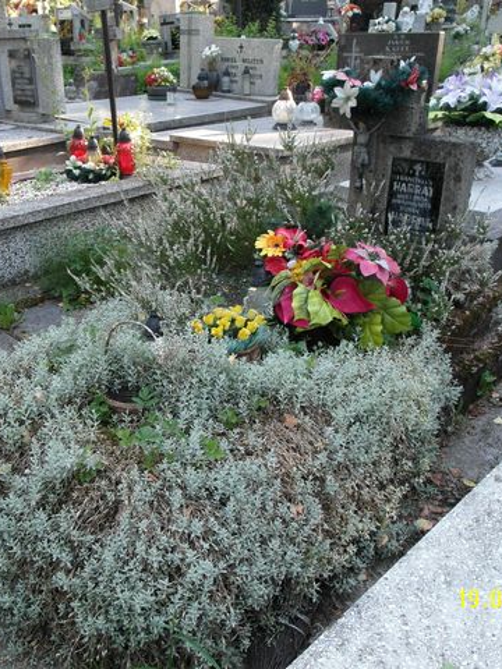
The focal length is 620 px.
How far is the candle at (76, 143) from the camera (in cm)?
424.6
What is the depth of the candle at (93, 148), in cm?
403.7
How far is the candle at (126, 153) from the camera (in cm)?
405.0
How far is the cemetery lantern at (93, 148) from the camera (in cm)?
403.7
